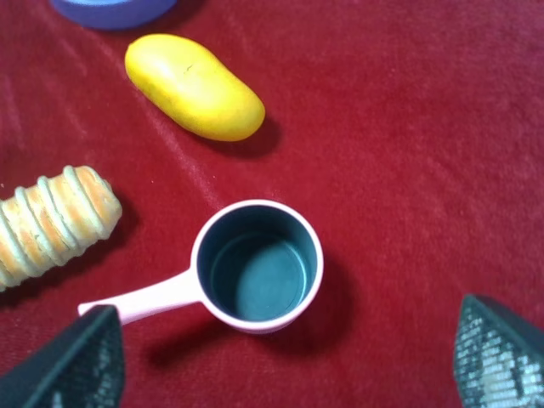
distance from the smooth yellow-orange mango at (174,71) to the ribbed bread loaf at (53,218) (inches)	5.5
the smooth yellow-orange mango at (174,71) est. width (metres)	0.059
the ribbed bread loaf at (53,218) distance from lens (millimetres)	368
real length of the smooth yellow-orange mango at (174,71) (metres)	0.115
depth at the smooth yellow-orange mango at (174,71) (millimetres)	395
